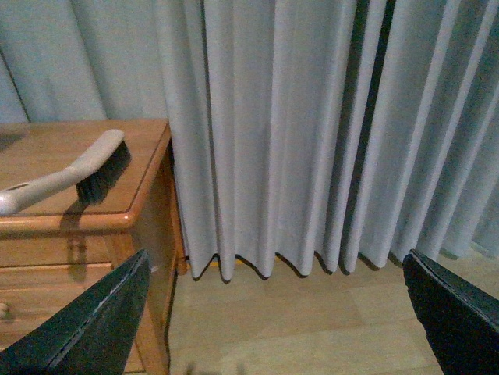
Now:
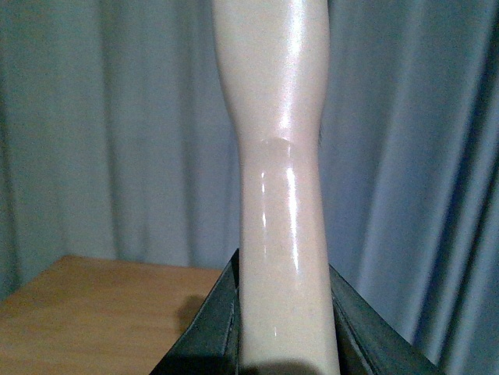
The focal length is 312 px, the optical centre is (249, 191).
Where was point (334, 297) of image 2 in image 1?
on the gripper
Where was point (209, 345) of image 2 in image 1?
on the gripper
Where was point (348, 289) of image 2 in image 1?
on the gripper
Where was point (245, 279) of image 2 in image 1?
moved
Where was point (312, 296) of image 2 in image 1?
moved
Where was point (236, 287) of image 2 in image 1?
on the gripper
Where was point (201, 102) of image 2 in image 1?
out of view
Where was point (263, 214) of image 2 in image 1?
moved
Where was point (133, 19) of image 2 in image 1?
out of view
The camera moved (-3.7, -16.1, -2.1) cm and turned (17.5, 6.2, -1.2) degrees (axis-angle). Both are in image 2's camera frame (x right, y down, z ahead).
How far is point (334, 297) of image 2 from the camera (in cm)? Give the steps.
Match in image 1: it moves with the camera, so can't triangulate
Estimated depth: about 8.4 cm
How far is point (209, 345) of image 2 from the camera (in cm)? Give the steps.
Match in image 1: it moves with the camera, so can't triangulate
Estimated depth: about 6.4 cm
